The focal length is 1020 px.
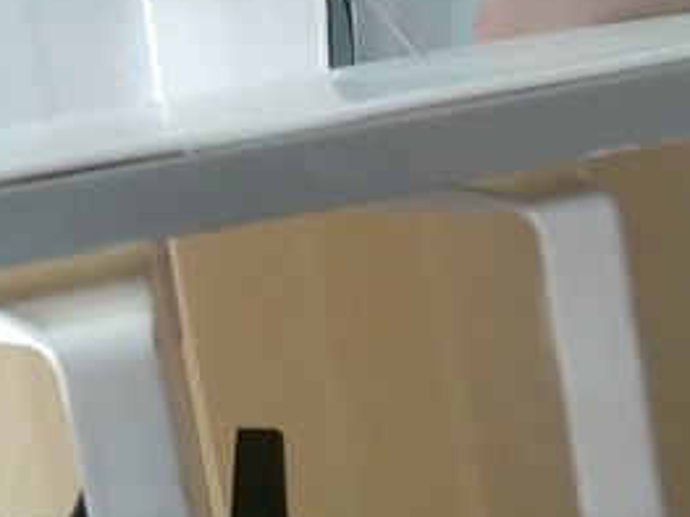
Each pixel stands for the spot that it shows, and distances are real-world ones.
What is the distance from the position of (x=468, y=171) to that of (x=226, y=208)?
3.3 cm

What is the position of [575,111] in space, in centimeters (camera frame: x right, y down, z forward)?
(3.1, -2.0, 14.0)

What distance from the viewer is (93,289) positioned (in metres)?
0.133

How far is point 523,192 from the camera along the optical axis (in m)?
0.152

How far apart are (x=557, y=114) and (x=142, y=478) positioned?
7.2cm

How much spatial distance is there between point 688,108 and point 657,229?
68mm

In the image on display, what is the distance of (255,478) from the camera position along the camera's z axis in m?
0.147

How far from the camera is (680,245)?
8.22 inches

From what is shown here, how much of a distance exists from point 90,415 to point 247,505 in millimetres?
26

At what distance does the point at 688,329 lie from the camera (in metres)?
0.212

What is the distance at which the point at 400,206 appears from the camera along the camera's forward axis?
0.493 ft

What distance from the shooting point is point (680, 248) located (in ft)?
0.685

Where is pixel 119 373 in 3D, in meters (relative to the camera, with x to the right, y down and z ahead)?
(-0.028, 0.014, 0.127)

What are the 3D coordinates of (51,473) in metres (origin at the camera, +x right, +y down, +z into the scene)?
(-0.088, 0.064, 0.305)

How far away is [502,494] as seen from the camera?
0.194 meters

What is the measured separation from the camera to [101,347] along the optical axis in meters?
0.126
